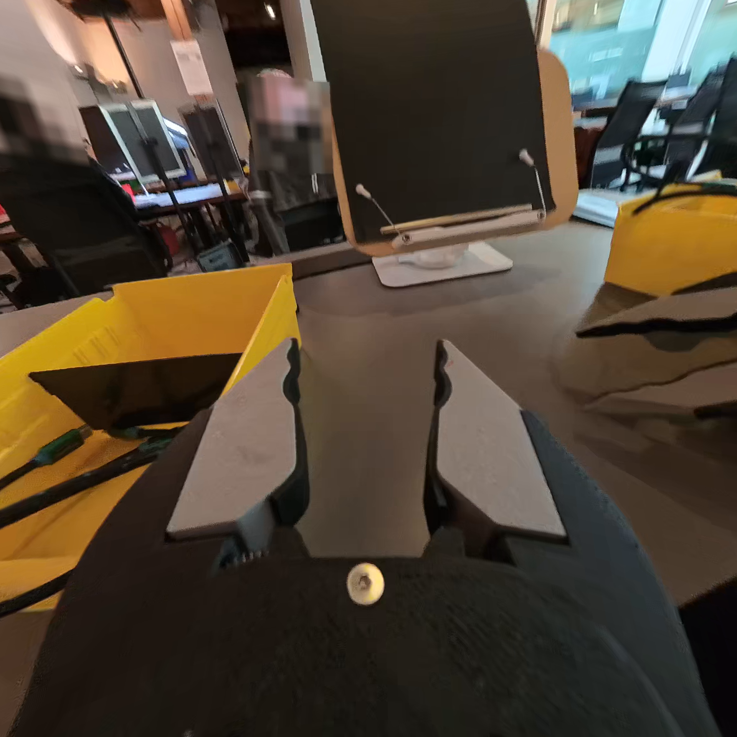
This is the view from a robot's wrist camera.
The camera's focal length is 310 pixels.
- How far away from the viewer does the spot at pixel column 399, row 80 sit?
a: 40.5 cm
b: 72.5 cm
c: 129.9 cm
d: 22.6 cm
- a
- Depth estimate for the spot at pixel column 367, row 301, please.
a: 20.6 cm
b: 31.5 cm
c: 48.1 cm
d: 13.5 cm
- c
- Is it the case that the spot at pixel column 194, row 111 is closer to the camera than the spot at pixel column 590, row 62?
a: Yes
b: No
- a
